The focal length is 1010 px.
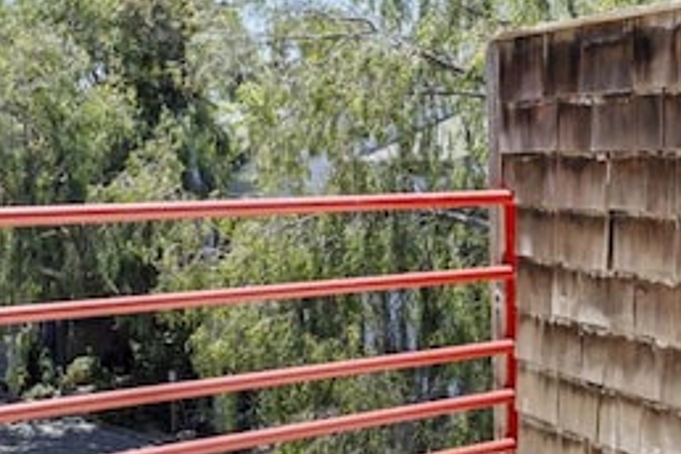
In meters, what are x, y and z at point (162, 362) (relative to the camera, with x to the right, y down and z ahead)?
(-3.21, 2.44, 18.30)

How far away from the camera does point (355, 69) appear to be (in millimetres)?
9932

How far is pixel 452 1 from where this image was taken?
399 inches

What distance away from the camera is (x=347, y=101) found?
986cm

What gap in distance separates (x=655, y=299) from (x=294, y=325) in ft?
24.9

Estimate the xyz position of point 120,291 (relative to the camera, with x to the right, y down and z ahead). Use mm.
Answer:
(-3647, 1059, 16725)

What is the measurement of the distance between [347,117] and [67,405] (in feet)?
25.2

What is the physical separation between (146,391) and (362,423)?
26.6 inches

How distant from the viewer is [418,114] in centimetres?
986

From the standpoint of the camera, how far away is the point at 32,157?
16554 mm

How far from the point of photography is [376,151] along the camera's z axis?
1000cm

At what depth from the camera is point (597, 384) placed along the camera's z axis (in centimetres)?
284

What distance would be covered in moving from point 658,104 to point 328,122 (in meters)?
7.47

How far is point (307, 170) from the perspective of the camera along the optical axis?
10.1 m

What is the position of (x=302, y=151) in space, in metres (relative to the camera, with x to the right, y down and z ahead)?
(-0.38, -0.76, 10.06)

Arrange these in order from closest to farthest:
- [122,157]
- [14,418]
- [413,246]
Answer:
[14,418] < [413,246] < [122,157]

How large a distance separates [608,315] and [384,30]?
25.3 ft

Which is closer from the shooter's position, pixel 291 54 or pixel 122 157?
pixel 291 54

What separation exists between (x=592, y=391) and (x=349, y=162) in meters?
7.13

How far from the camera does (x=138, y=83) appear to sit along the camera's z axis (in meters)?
18.7

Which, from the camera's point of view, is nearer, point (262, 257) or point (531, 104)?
point (531, 104)

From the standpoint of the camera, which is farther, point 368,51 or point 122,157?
point 122,157

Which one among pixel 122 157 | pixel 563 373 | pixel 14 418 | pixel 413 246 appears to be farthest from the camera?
pixel 122 157
